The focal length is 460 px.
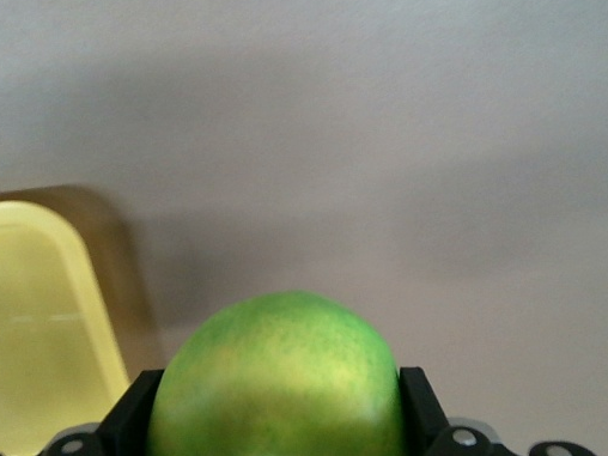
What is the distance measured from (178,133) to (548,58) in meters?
0.227

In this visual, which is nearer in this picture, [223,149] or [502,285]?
[223,149]

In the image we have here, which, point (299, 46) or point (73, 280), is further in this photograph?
point (73, 280)

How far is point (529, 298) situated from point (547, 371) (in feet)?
0.242

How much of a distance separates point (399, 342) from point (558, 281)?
124mm

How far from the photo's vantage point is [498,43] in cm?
26.5

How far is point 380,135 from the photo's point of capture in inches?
11.25

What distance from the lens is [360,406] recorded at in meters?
0.120

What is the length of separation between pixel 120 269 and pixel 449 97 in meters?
0.243

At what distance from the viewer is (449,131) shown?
0.286 m

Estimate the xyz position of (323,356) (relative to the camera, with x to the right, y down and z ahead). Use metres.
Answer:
(0.005, 0.034, 0.124)

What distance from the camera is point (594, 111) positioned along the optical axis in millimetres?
283

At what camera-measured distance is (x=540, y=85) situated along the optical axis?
0.276 m

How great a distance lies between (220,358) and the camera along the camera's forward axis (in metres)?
0.124

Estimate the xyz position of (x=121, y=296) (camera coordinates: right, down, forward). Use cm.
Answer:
(-12.7, 4.7, 32.6)

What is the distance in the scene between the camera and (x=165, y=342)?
343mm

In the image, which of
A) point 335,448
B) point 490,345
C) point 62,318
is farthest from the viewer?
point 490,345

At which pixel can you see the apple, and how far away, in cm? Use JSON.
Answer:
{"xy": [280, 374], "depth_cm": 11.9}
